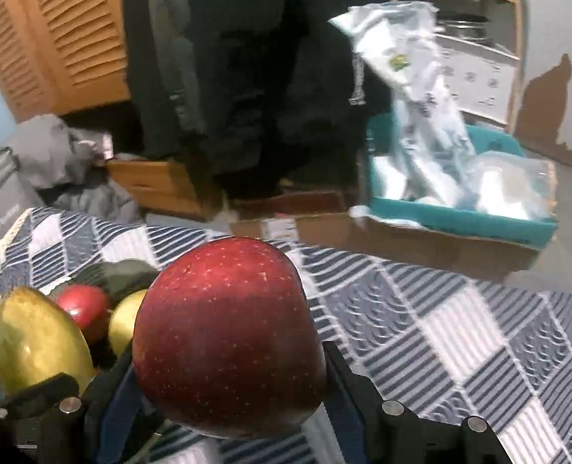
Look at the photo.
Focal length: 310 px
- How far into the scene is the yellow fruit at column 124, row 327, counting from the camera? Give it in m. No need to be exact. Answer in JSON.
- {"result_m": 0.24}
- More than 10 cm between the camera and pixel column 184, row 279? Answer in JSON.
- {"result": false}
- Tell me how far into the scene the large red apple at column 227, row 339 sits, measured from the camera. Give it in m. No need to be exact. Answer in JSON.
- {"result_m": 0.07}
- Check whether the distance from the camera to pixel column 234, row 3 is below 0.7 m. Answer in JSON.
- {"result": true}
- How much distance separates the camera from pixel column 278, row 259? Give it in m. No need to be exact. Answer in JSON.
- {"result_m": 0.09}
